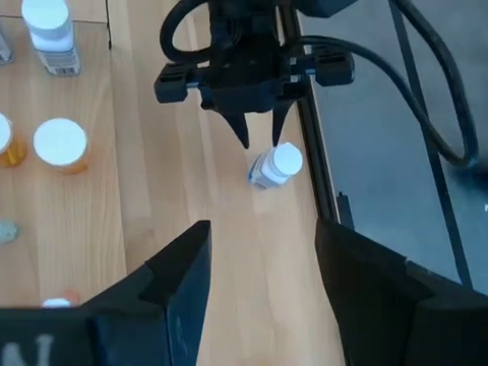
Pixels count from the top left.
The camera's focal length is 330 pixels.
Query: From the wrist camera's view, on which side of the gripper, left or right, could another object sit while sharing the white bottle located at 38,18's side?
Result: left
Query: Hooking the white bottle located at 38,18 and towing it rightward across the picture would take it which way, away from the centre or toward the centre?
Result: toward the centre
